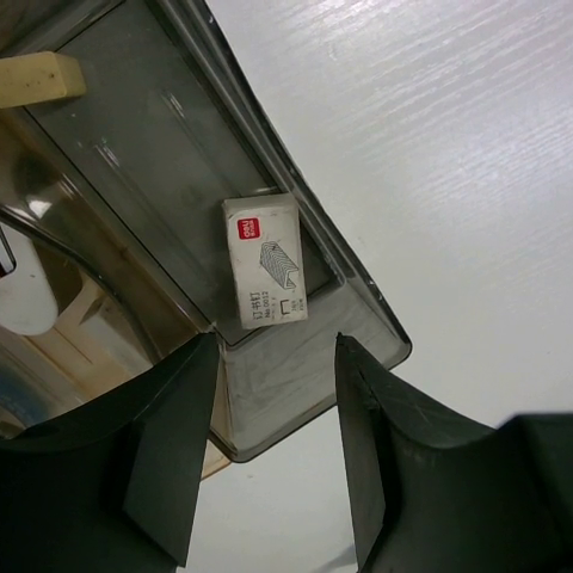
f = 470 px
To pan the camera from the beige eraser at (32, 78) toward the white staple packet at (264, 260), which way should it turn, right or left?
(a) right
(b) left
(a)

To keep a tool well away from the white staple packet at (264, 260), on which side of the beige eraser at (32, 78) should it wait, left or right in the image?
(a) left
(b) right
(a)

